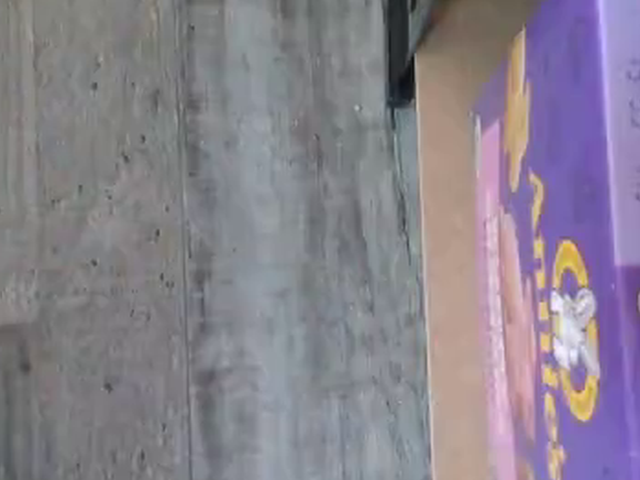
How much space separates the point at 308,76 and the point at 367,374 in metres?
0.124

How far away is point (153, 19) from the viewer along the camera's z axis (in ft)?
1.487

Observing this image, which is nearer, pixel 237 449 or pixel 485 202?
pixel 485 202

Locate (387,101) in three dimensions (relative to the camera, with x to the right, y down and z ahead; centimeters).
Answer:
(2.8, -5.7, 45.0)

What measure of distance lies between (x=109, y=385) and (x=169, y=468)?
0.040m

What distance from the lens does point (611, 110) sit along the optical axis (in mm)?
178

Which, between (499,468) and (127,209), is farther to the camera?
(127,209)

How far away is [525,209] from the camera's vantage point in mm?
249

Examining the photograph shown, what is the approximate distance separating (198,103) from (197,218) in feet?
0.155

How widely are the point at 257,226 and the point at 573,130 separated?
0.260 m

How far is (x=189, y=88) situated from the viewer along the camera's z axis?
452mm

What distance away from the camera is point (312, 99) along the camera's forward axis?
1.485 feet

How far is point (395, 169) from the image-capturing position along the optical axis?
452 millimetres

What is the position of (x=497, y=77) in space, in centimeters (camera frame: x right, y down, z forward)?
(4.9, -4.5, 30.0)

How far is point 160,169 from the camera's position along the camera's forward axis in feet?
1.474

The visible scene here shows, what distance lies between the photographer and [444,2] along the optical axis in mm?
383

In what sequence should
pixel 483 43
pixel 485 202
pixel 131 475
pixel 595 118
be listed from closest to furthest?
pixel 595 118 → pixel 485 202 → pixel 483 43 → pixel 131 475

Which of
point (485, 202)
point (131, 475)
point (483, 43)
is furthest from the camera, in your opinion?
point (131, 475)

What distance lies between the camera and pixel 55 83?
1.478 ft

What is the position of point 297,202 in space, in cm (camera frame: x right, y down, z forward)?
(-0.9, -1.5, 45.0)

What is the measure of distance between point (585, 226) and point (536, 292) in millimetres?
49

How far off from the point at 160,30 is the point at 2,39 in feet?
0.203

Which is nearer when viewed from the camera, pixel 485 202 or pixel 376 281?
pixel 485 202
